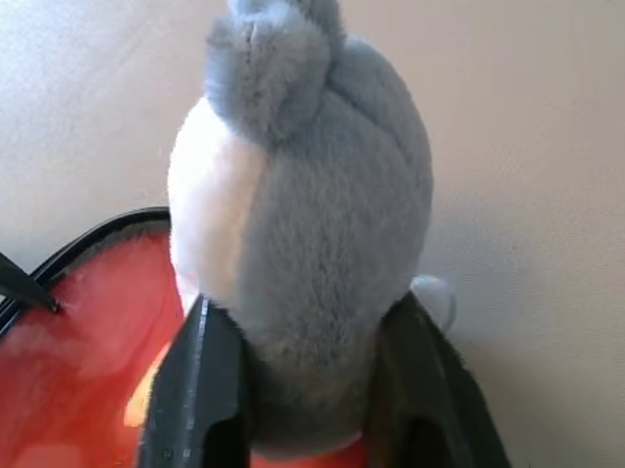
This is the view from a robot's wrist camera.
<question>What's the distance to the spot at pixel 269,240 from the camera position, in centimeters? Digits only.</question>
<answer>9.3</answer>
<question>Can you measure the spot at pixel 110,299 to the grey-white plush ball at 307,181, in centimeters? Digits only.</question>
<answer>13.5</answer>
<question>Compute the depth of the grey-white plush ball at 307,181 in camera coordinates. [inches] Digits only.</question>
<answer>3.7</answer>
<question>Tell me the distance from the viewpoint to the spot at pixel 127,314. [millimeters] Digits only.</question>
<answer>193</answer>
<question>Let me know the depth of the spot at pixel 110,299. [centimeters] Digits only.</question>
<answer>19.9</answer>
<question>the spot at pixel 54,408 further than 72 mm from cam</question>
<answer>Yes</answer>
